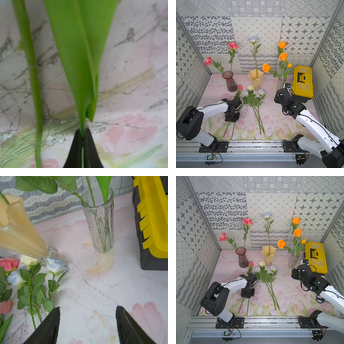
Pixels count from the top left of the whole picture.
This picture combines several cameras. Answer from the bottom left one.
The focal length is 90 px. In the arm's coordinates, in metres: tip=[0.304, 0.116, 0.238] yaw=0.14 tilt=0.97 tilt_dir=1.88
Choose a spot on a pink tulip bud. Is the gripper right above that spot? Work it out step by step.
Pink tulip bud: pixel (4, 307)
Going straight down, the gripper lands at: (104, 312)
Error right in the picture: about -0.359 m
Error up in the picture: about 0.012 m
Picture right, in the arm's axes = (cos(yaw), sin(yaw)) = (cos(0.14), sin(0.14)) = (0.990, 0.140)
Picture up, in the arm's axes = (-sin(yaw), cos(yaw)) = (-0.140, 0.990)
Move = error right * picture right + error up * picture up = -0.359 * (0.990, 0.140) + 0.012 * (-0.140, 0.990) = (-0.357, -0.038) m
Target = tip + move = (0.304, 0.116) + (-0.357, -0.038) = (-0.053, 0.078) m
Length of the move = sqrt((-0.357)^2 + (-0.038)^2) = 0.359 m
Lined up (within 0.02 m)? 0.359 >= 0.02, so no
